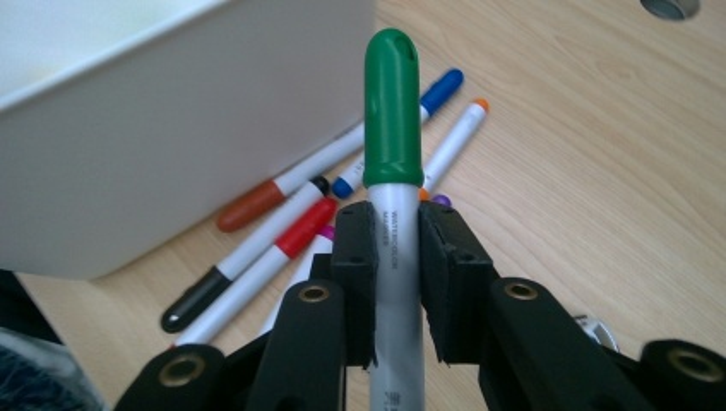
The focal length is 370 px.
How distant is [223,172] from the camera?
8.36 inches

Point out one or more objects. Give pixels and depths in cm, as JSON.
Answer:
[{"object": "green-capped marker", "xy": [392, 110], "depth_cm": 11.5}, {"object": "bin", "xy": [154, 129], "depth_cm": 15.7}]

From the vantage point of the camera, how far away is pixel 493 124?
0.905 ft

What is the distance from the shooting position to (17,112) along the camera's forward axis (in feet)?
0.390

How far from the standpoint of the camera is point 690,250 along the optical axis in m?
0.239

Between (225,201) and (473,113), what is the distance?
0.181 metres

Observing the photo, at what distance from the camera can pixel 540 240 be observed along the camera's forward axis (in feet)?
0.800

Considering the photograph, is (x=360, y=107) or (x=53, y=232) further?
(x=360, y=107)

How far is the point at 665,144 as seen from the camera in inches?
10.48

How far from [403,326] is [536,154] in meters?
0.217

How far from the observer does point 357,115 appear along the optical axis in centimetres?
25.3

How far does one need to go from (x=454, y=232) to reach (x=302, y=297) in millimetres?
39

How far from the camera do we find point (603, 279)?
23.4 cm

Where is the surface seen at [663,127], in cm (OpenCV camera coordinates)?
(22.3, -5.8, 27.2)

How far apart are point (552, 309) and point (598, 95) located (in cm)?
28.2

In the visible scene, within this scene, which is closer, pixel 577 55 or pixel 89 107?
pixel 89 107

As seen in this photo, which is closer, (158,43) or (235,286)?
(158,43)

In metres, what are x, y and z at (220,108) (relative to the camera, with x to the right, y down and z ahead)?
(-0.065, -0.045, 0.170)
